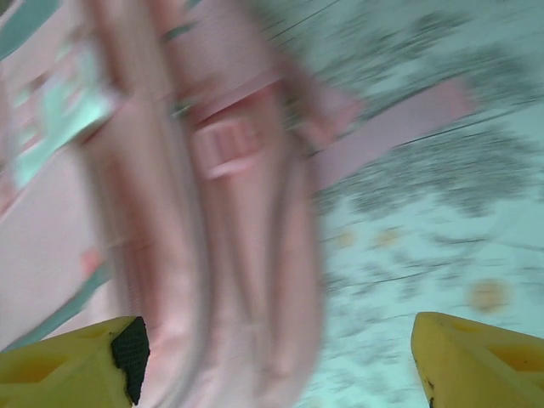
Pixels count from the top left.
Find the depth of the surface at (323, 155). Don't use digits.
Answer:
Two hundred forty-four millimetres
Under 320 millimetres from the camera, the surface at (37, 151)? Yes or no?
Answer:
Yes
What's the z-distance of the surface at (530, 356) from the camera? Don't use digits.
Answer:
Seventy millimetres
